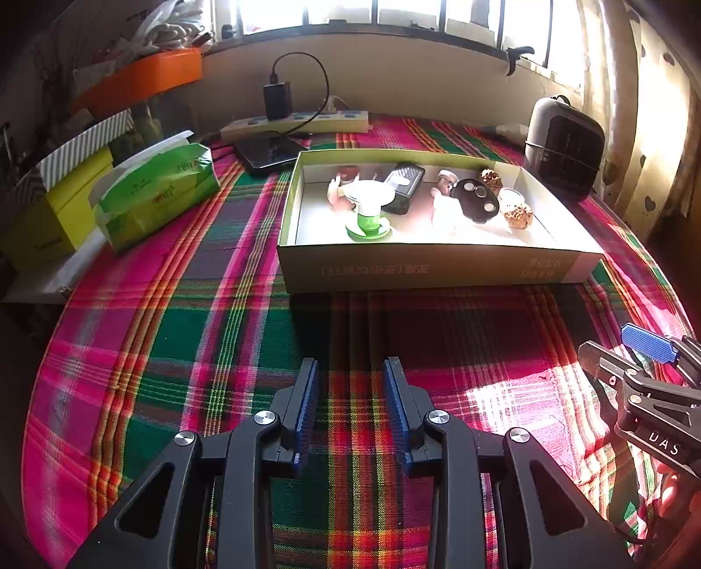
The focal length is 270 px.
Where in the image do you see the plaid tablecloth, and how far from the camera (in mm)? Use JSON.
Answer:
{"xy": [219, 332], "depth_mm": 142}

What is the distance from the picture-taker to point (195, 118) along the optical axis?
0.418 meters

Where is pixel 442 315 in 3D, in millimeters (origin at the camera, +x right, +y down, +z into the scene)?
(53, 10, 150)

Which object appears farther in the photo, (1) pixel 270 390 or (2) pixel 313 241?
(2) pixel 313 241

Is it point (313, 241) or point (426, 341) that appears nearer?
point (426, 341)

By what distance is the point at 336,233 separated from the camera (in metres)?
0.193

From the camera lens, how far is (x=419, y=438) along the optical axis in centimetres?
7.3

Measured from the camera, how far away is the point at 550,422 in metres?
0.104

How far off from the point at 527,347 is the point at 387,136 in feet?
1.223

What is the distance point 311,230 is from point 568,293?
20.7 centimetres

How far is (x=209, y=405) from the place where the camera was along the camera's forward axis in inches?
4.49

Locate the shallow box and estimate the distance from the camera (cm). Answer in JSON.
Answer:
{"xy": [438, 271], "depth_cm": 14.8}

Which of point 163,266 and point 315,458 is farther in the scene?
point 163,266

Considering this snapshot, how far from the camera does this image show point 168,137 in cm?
35.9

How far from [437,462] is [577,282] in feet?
0.663

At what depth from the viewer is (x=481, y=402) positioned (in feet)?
0.380

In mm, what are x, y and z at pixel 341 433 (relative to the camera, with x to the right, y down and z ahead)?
(-4, 60, 109)

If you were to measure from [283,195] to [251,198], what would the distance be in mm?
32

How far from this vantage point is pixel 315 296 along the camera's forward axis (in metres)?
0.157
